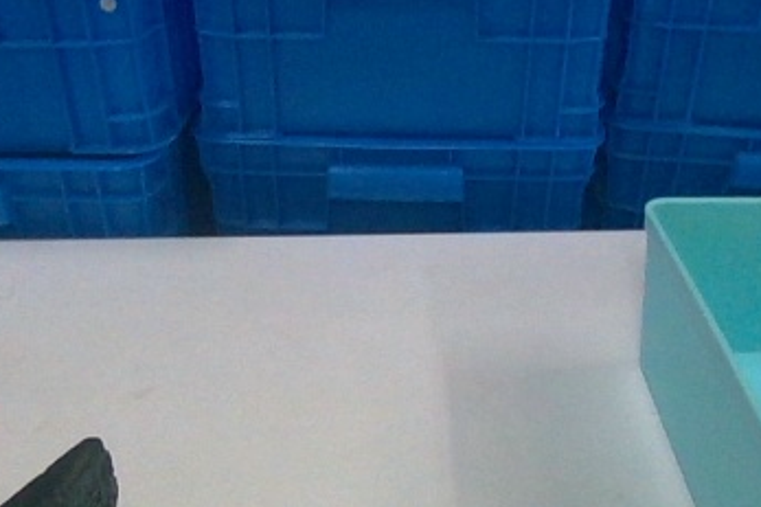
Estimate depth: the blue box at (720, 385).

Approximately 365mm

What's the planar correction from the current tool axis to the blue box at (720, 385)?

Right: 121mm; down: 165mm

